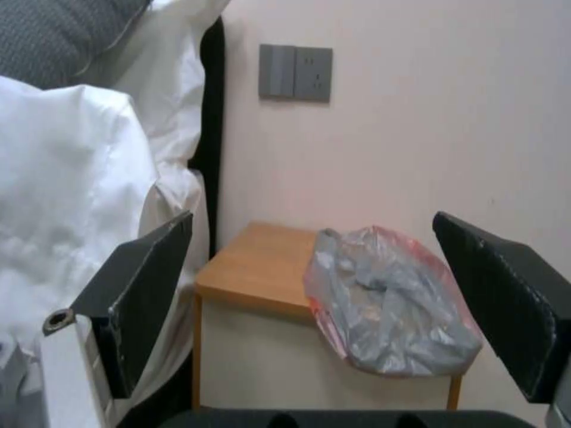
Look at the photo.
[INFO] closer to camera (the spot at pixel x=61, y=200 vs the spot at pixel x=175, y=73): spot at pixel x=61, y=200
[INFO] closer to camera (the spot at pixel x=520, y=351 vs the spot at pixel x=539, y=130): spot at pixel x=520, y=351
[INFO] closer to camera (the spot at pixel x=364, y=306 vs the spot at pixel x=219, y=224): spot at pixel x=364, y=306
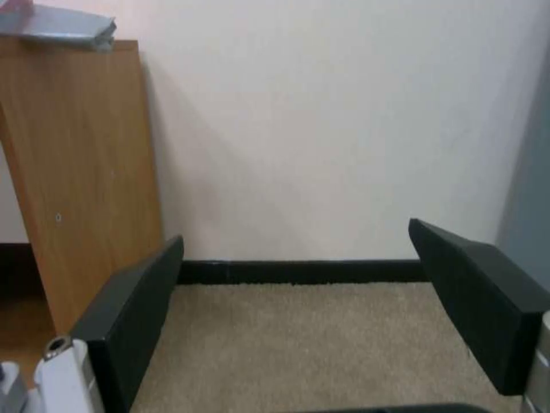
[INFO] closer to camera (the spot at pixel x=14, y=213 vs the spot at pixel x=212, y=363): spot at pixel x=14, y=213
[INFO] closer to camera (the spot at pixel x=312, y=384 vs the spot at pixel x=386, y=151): spot at pixel x=312, y=384
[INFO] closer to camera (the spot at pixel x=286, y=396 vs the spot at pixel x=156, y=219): spot at pixel x=286, y=396
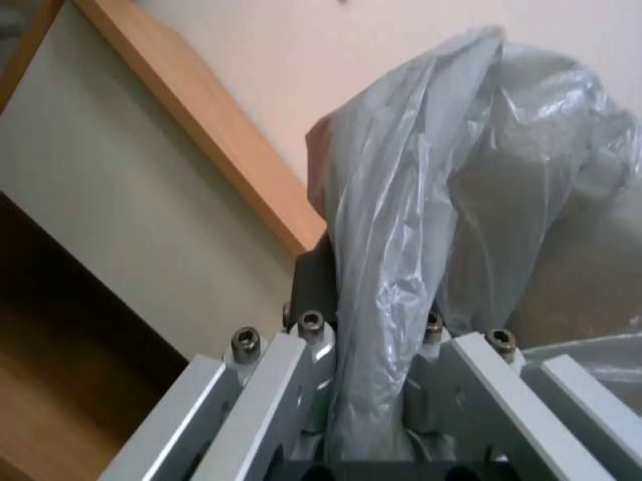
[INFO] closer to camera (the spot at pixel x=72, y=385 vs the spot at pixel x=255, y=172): spot at pixel x=255, y=172
